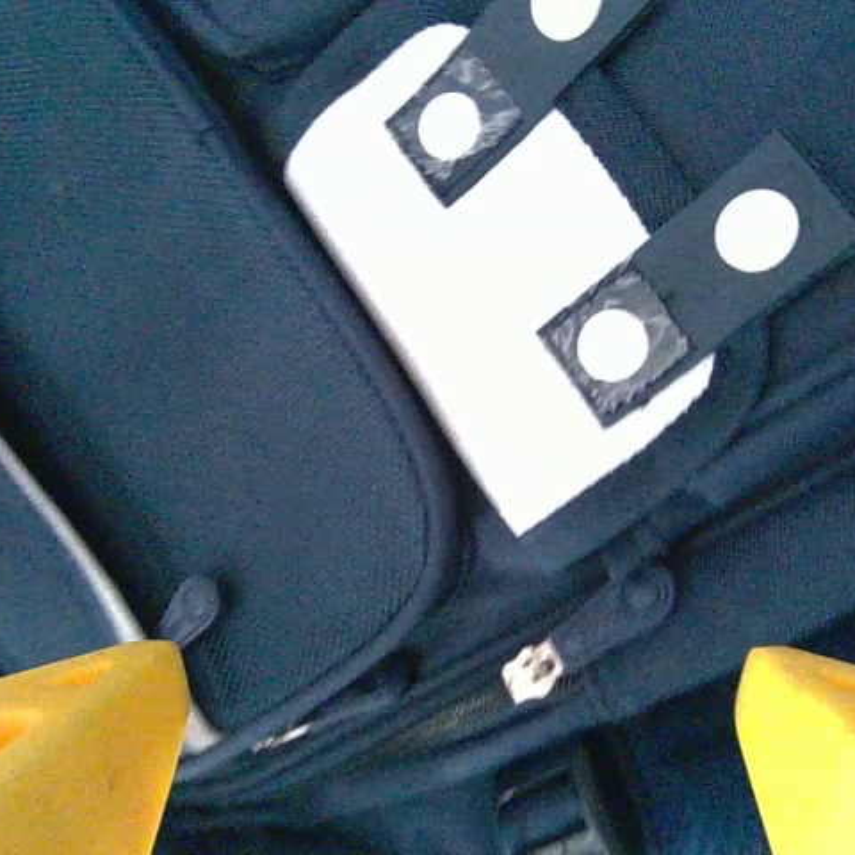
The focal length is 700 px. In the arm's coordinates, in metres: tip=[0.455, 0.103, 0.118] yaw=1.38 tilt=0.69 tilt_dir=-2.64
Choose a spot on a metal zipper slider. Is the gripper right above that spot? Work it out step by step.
Metal zipper slider: pixel (627, 606)
Spot straight below the gripper: (600, 597)
Error right in the picture ~ 0.006 m
Error up in the picture ~ -0.001 m
Picture right, in the arm's axes = (cos(yaw), sin(yaw)) = (cos(1.38), sin(1.38)) = (0.190, 0.982)
Picture up, in the arm's axes = (-sin(yaw), cos(yaw)) = (-0.982, 0.190)
Move = error right * picture right + error up * picture up = 0.006 * (0.190, 0.982) + (-0.001) * (-0.982, 0.190) = (0.002, 0.006) m
New position = tip + move = (0.455, 0.103) + (0.002, 0.006) = (0.457, 0.109) m
Length of the move = sqrt(0.002**2 + 0.006**2) = 0.006 m
Lined up (within 0.02 m)? 0.006 < 0.02, so yes
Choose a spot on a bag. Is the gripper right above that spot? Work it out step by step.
Bag: pixel (367, 480)
Spot straight below the gripper: (600, 597)
Error right in the picture ~ -0.048 m
Error up in the picture ~ 0.025 m
Picture right, in the arm's axes = (cos(yaw), sin(yaw)) = (cos(1.38), sin(1.38)) = (0.190, 0.982)
Picture up, in the arm's axes = (-sin(yaw), cos(yaw)) = (-0.982, 0.190)
Move = error right * picture right + error up * picture up = -0.048 * (0.190, 0.982) + 0.025 * (-0.982, 0.190) = (-0.034, -0.042) m
New position = tip + move = (0.455, 0.103) + (-0.034, -0.042) = (0.421, 0.061) m
Length of the move = sqrt((-0.034)**2 + (-0.042)**2) = 0.054 m
Lined up (within 0.02 m)? 0.054 >= 0.02, so no
